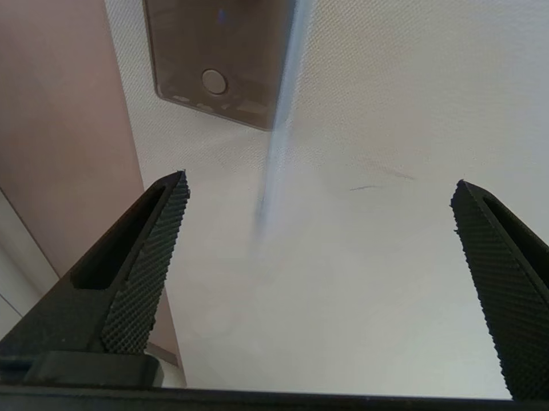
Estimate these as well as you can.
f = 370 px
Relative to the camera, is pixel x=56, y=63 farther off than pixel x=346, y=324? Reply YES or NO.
NO
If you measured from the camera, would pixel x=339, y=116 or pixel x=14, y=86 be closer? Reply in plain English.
Pixel x=339, y=116 is the nearer one.
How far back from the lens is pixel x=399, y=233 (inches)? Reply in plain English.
Approximately 11.0 in.
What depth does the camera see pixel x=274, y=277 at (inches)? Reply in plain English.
Somewhere near 15.6 in.
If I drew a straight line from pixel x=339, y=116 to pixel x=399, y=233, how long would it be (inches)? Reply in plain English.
4.2 in or so.
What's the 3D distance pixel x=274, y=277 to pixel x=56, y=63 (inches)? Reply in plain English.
Somewhere around 11.8 in.
